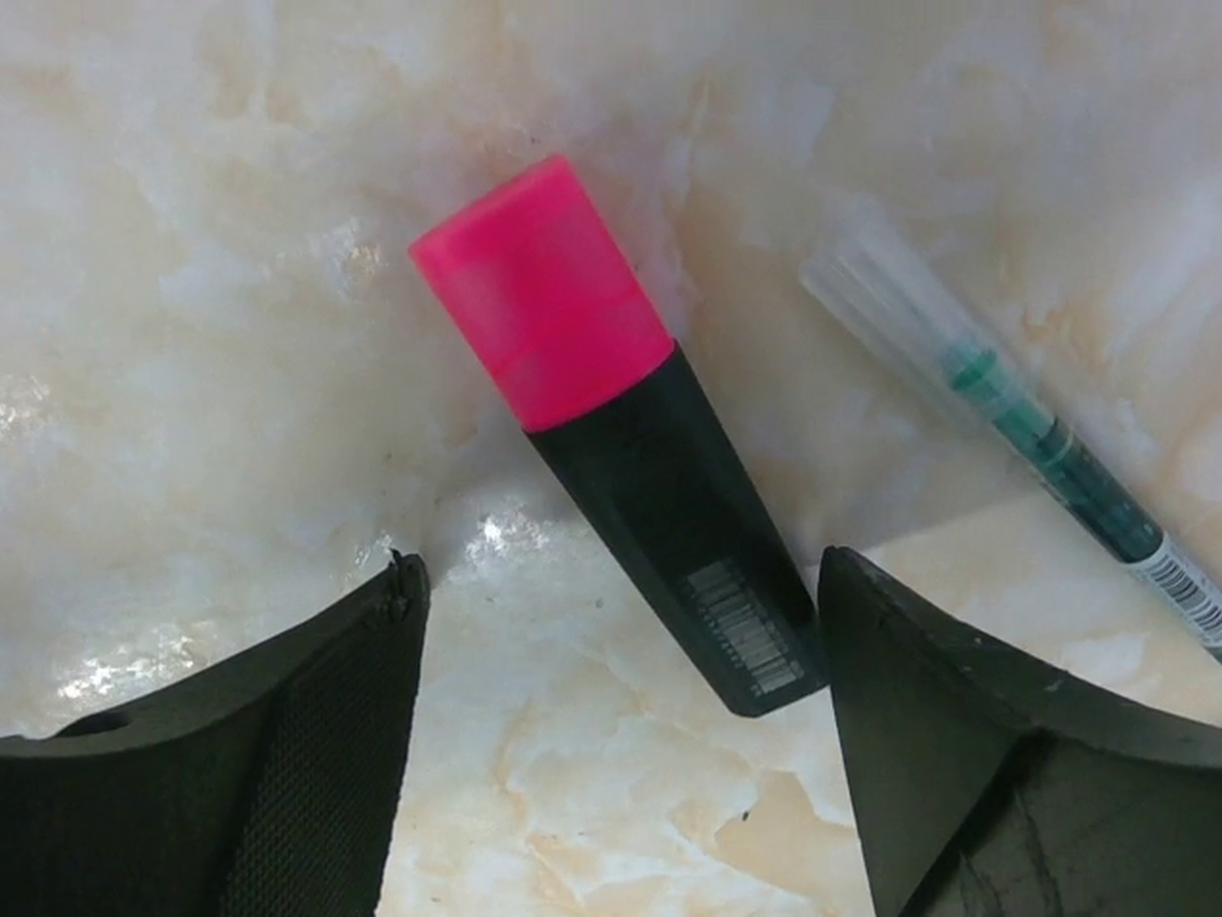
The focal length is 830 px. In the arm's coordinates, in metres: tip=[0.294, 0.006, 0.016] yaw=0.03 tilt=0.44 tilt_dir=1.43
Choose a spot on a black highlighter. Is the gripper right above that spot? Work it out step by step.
Black highlighter: at (676, 524)
Spot straight below the gripper: (628, 565)
Error right in the image ≈ 0.007 m
Error up in the image ≈ 0.015 m
Image right, in the arm's axes = (cos(yaw), sin(yaw)) = (cos(0.03), sin(0.03)) = (1.000, 0.030)
Image up, in the arm's axes = (-sin(yaw), cos(yaw)) = (-0.030, 1.000)
Move = error right × image right + error up × image up = 0.007 × (1.000, 0.030) + 0.015 × (-0.030, 1.000) = (0.007, 0.015) m
New position = tip + move = (0.294, 0.006) + (0.007, 0.015) = (0.301, 0.021) m
Distance to move = √(0.007² + 0.015²) = 0.017 m
Lined up (within 0.02 m)? 0.017 < 0.02, so yes
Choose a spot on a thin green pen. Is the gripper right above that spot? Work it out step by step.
Thin green pen: at (1047, 449)
Spot straight below the gripper: (628, 565)
Error right in the image ≈ 0.071 m
Error up in the image ≈ 0.023 m
Image right, in the arm's axes = (cos(yaw), sin(yaw)) = (cos(0.03), sin(0.03)) = (1.000, 0.030)
Image up, in the arm's axes = (-sin(yaw), cos(yaw)) = (-0.030, 1.000)
Move = error right × image right + error up × image up = 0.071 × (1.000, 0.030) + 0.023 × (-0.030, 1.000) = (0.070, 0.025) m
New position = tip + move = (0.294, 0.006) + (0.070, 0.025) = (0.364, 0.031) m
Distance to move = √(0.070² + 0.025²) = 0.074 m
Lined up (within 0.02 m)? 0.074 ≥ 0.02, so no
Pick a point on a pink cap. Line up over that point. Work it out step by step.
Pink cap: at (539, 287)
Spot straight below the gripper: (628, 565)
Error right in the image ≈ -0.012 m
Error up in the image ≈ 0.053 m
Image right, in the arm's axes = (cos(yaw), sin(yaw)) = (cos(0.03), sin(0.03)) = (1.000, 0.030)
Image up, in the arm's axes = (-sin(yaw), cos(yaw)) = (-0.030, 1.000)
Move = error right × image right + error up × image up = -0.012 × (1.000, 0.030) + 0.053 × (-0.030, 1.000) = (-0.014, 0.053) m
New position = tip + move = (0.294, 0.006) + (-0.014, 0.053) = (0.280, 0.059) m
Distance to move = √((-0.014)² + 0.053²) = 0.055 m
Lined up before the move (within 0.02 m)? 0.055 ≥ 0.02, so no
